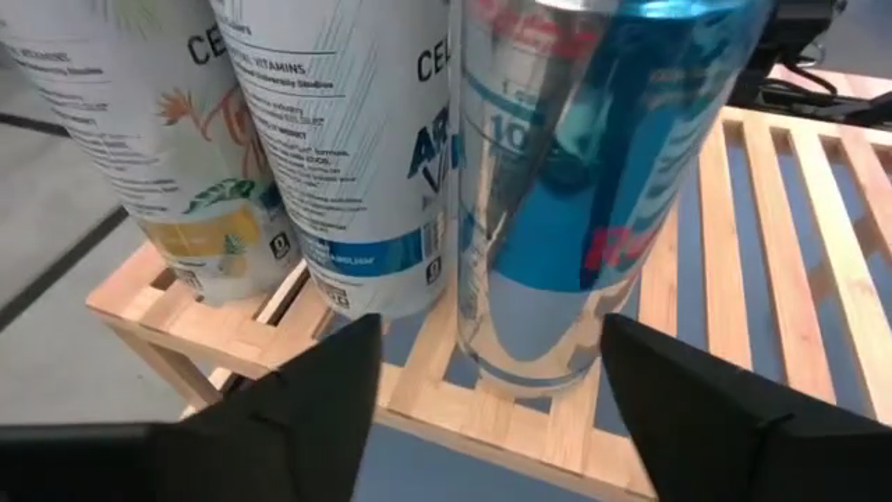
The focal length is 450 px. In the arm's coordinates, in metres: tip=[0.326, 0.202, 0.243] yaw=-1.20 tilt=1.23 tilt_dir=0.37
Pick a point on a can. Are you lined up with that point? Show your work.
Can: pixel (121, 60)
Spot straight below the gripper: (484, 449)
Offset right in the picture ≈ -0.091 m
Offset up in the picture ≈ 0.043 m
Picture right, in the arm's axes = (cos(yaw), sin(yaw)) = (cos(-1.20), sin(-1.20)) = (0.362, -0.932)
Picture up, in the arm's axes = (-sin(yaw), cos(yaw)) = (0.932, 0.362)
Move = offset right × picture right + offset up × picture up = -0.091 × (0.362, -0.932) + 0.043 × (0.932, 0.362) = (0.007, 0.100) m
Goal = tip + move = (0.326, 0.202) + (0.007, 0.100) = (0.333, 0.302) m
Length of the move = √(0.007² + 0.100²) = 0.100 m
Lined up (within 0.02 m)? 0.100 ≥ 0.02, so no
